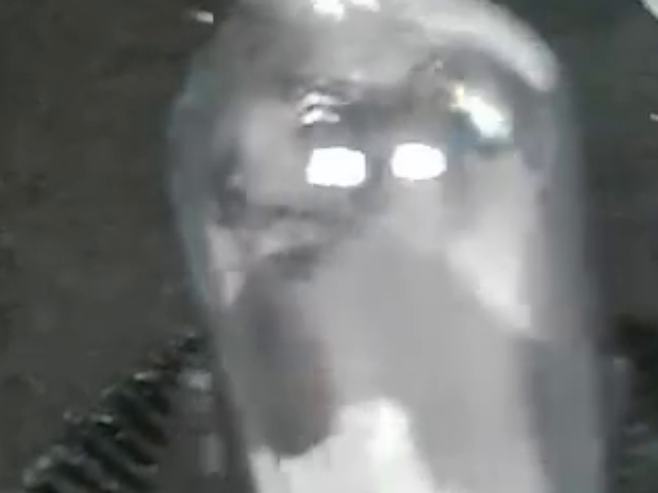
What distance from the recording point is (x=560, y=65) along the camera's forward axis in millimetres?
113

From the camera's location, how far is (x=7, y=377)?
0.141 metres

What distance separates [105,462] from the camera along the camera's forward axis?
10.3cm

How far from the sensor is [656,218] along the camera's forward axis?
0.123m

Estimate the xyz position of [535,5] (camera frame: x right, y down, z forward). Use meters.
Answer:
(0.024, -0.028, 0.110)

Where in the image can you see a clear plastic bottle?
[377, 197]

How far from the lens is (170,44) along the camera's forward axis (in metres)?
0.114

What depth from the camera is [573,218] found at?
0.119 metres

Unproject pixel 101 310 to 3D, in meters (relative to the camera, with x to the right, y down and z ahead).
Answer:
(-0.032, 0.009, 0.134)

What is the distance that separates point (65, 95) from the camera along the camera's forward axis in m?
0.118

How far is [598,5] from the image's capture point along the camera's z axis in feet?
0.360
